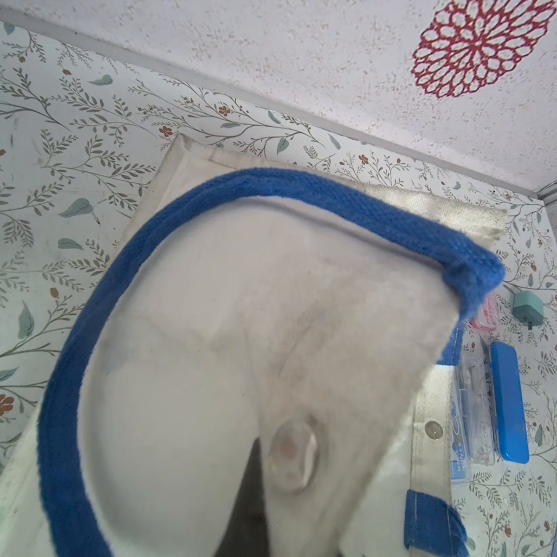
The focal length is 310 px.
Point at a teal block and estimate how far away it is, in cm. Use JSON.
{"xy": [528, 309], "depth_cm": 51.9}
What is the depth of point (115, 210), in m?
0.339
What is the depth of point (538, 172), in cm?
68.1
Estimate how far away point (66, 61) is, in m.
0.367
